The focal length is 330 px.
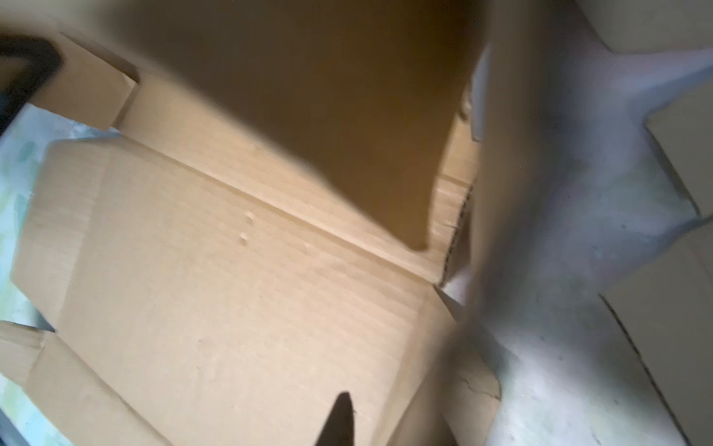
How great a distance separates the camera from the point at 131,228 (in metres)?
0.257

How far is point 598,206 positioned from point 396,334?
0.109m

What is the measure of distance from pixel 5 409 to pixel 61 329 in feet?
0.323

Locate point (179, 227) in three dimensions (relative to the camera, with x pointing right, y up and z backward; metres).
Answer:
(-0.122, -0.003, -0.237)

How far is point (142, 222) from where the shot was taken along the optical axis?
0.252 meters

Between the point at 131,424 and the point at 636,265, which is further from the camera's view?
the point at 131,424

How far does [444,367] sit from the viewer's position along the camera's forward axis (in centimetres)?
15.5

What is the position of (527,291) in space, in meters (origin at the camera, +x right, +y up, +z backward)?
(0.080, -0.030, -0.147)

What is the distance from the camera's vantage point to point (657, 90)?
132mm

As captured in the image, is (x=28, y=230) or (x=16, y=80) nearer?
(x=16, y=80)

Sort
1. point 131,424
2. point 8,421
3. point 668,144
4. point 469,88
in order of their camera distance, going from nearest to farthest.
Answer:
1. point 668,144
2. point 469,88
3. point 131,424
4. point 8,421

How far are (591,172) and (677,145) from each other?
0.103 ft

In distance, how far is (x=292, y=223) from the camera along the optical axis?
0.200 meters

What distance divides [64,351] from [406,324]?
284 mm

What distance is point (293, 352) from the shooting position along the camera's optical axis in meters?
0.192

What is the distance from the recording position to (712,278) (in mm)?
117

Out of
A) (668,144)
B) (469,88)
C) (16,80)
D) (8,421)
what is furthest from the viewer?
(8,421)

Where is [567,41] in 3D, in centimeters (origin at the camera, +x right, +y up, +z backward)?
(10.0, 8.0, -14.7)

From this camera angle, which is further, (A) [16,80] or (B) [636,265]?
(A) [16,80]

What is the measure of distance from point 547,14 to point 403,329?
0.162 metres

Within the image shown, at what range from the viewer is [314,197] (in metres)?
0.195

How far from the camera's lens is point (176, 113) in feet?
0.810

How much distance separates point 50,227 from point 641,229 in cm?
41.2
